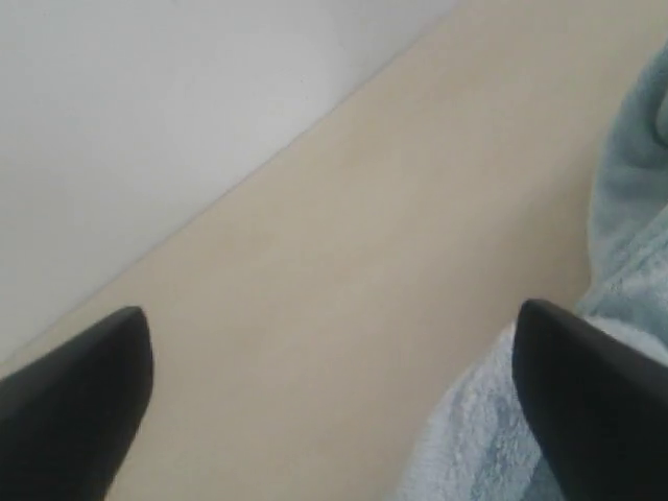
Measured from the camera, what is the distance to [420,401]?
0.327 metres

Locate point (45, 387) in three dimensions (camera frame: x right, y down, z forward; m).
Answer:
(-0.044, 0.024, 0.079)

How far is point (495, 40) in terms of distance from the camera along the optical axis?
469 mm

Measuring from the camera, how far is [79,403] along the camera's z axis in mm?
89

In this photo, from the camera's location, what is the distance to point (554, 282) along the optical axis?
32.0 cm

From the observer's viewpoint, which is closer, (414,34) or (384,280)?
(384,280)

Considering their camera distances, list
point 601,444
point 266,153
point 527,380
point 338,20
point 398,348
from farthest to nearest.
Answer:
point 266,153 > point 338,20 > point 398,348 > point 527,380 > point 601,444

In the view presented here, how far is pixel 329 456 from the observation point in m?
0.341

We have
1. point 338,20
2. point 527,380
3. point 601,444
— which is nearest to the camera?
point 601,444

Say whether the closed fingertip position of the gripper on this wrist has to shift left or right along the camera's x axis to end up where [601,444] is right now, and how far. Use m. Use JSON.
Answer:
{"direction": "right", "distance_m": 0.044}

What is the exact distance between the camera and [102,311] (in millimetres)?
600

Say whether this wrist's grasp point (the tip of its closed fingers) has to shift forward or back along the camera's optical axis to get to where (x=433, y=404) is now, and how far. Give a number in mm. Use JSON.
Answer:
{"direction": "forward", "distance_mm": 201}

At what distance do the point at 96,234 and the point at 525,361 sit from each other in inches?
20.95

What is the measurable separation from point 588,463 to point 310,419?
0.294 metres

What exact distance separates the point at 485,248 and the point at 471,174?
0.071m

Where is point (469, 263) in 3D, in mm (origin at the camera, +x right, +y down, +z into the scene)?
(96, 25, 361)

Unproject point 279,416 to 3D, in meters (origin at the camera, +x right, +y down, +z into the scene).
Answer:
(-0.039, 0.140, 0.381)

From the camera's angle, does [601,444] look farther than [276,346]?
No

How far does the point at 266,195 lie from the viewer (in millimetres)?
544

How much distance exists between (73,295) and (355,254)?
1.211ft

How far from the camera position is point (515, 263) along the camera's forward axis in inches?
13.44

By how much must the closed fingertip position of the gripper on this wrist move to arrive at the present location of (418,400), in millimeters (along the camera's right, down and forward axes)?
(53, 78, 208)

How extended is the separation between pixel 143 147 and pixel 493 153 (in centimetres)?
33.1

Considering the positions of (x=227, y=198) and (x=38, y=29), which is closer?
(x=38, y=29)

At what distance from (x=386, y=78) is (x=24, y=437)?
508 millimetres

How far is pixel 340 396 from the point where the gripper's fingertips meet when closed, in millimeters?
256

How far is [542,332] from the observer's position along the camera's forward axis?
10.7 centimetres
